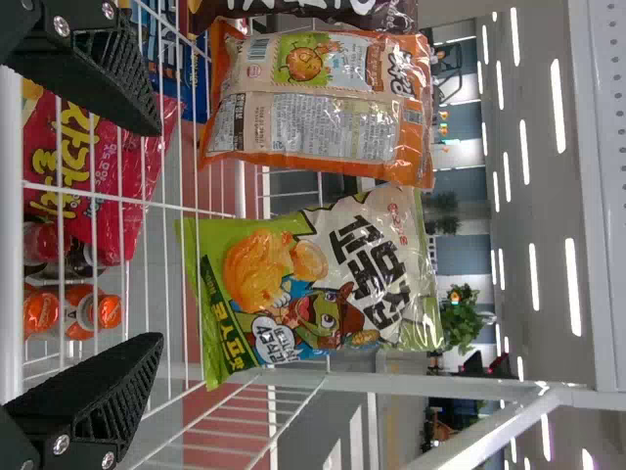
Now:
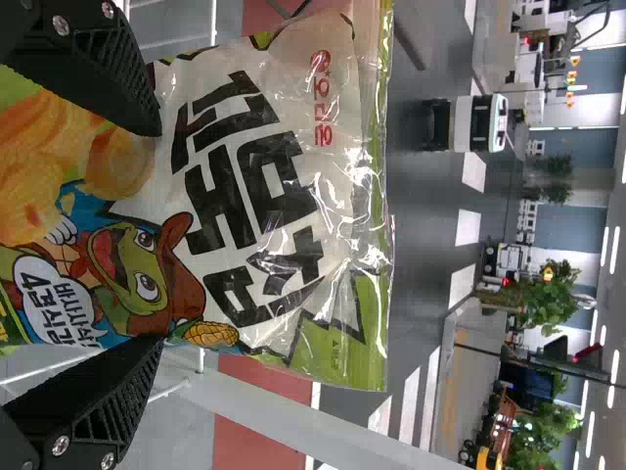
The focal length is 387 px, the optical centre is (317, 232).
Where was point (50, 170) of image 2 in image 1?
[273, 271]
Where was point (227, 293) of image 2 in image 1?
[374, 314]
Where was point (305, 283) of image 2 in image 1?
[405, 304]
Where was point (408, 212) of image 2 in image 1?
hidden
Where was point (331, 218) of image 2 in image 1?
[411, 275]
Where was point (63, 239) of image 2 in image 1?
[281, 304]
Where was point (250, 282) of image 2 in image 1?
[384, 308]
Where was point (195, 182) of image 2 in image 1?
[353, 267]
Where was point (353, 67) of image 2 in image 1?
[408, 210]
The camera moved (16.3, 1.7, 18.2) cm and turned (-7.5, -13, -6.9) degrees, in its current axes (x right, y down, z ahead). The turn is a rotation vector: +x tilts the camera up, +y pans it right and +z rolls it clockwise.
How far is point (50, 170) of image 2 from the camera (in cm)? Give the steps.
Same point in image 1: (273, 271)
Lens distortion: small
Corrected for the turn = (273, 271) rotated by (7.5, 13, 6.9) degrees = (360, 220)
Disparity in x = 360 - 50 = 310 px
Pixels from centre = 360 - 317 = 43 px
Depth = (focal length * move right - pixels from centre * move ahead) / disparity = (387 * 16.3 - 43 * 18.2) / 310 = (6308.1 - 782.6) / 310 = 5525.5 / 310 = 17.8 cm
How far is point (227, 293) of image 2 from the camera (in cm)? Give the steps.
Same point in image 1: (374, 314)
Lens distortion: small
Corrected for the turn = (374, 314) rotated by (7.5, 13, 6.9) degrees = (458, 277)
Disparity in x = 458 - 227 = 231 px
Pixels from centre = 458 - 317 = 141 px
Depth = (focal length * move right - pixels from centre * move ahead) / disparity = (387 * 16.3 - 141 * 18.2) / 231 = (6308.1 - 2566.2) / 231 = 3741.9 / 231 = 16.2 cm
